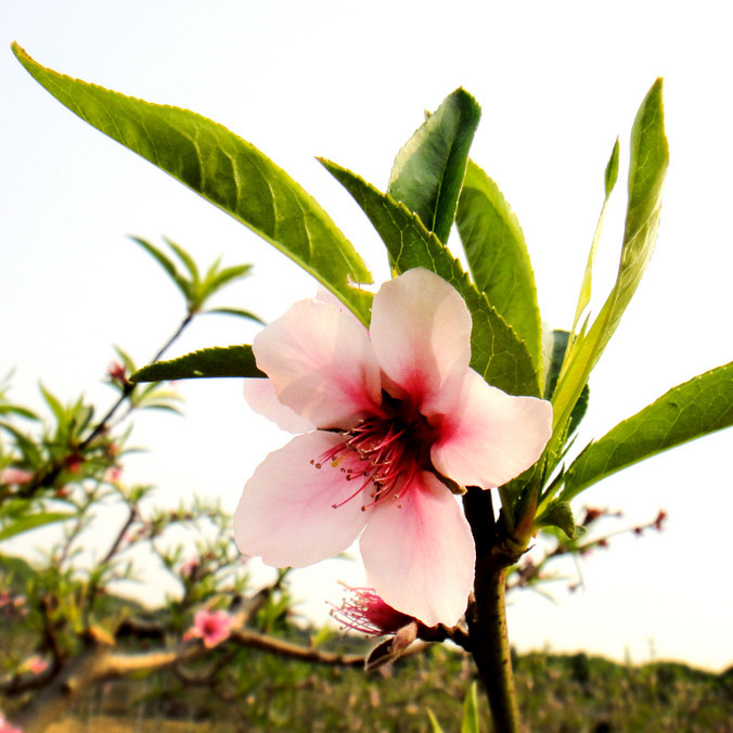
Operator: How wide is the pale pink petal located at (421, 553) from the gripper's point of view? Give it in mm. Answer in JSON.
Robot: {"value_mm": 13}
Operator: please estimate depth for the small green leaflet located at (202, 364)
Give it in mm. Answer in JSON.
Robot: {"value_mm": 100}
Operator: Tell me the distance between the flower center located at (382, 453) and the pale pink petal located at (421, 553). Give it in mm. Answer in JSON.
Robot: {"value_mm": 17}
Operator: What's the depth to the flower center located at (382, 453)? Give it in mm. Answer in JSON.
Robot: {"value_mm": 110}
